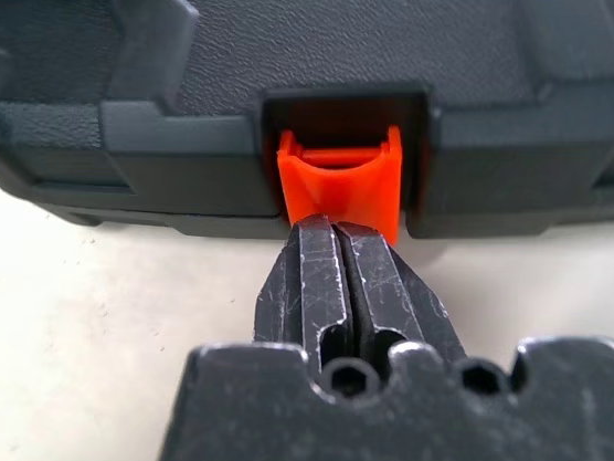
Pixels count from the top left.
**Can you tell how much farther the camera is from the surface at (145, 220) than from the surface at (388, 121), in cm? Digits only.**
4.6

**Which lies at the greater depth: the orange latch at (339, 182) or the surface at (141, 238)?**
surface at (141, 238)

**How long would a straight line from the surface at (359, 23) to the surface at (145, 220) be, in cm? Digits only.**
8.9

